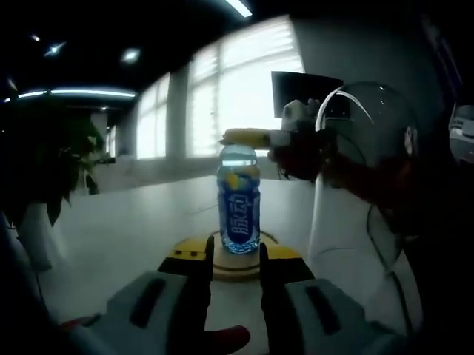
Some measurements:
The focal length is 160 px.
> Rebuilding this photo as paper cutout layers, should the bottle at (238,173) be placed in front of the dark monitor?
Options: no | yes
yes
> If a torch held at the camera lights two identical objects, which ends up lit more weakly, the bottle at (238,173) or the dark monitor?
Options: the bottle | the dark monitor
the dark monitor
